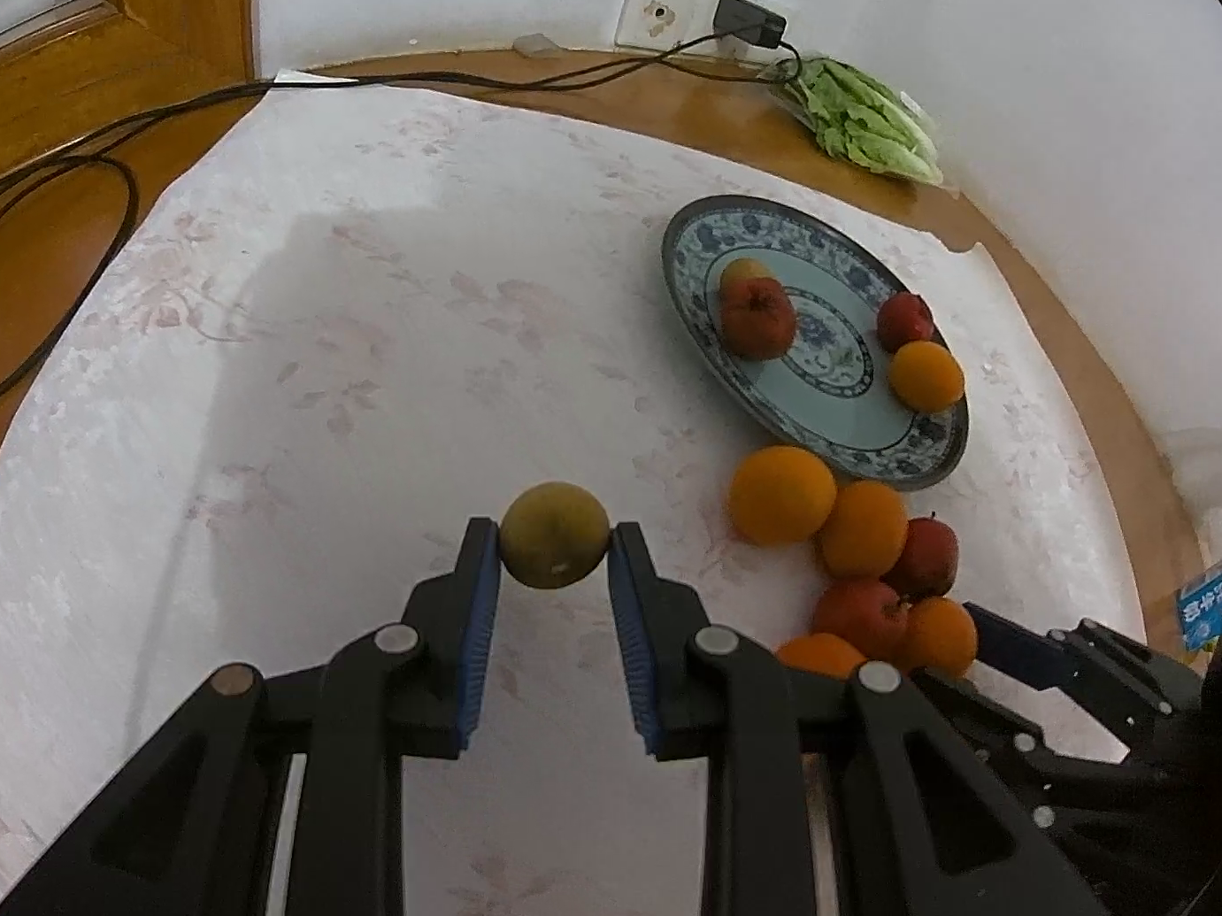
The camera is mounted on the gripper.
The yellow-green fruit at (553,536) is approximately 2cm in width.
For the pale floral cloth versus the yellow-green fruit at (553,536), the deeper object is the pale floral cloth.
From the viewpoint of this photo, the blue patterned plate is 21cm away.
